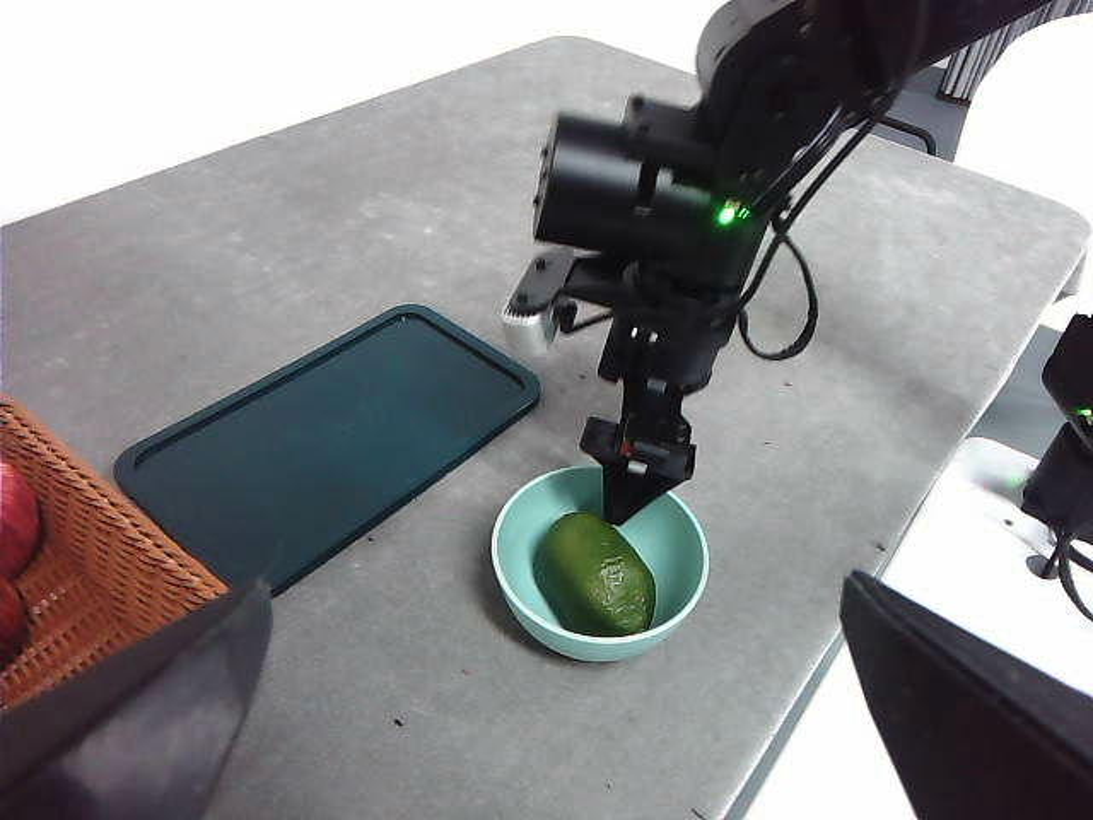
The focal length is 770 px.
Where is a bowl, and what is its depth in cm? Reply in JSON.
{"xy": [666, 537], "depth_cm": 47.1}
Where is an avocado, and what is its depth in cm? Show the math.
Position in the image: (598, 585)
Edges: (554, 525), (631, 633)
Size in the image = √((631 - 554)² + (633 - 525)²) = 133 px
True size ≈ 8.0 cm
Distance from the camera = focal length × true size / size in the image = 770 × 8.0 / 133 = 46.3 cm
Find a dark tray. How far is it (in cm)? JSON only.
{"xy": [275, 477], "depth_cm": 52.6}
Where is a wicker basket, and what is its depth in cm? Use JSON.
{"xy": [108, 579], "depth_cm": 43.2}
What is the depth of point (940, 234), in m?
0.824
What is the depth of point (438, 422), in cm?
57.3
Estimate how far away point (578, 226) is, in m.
0.361
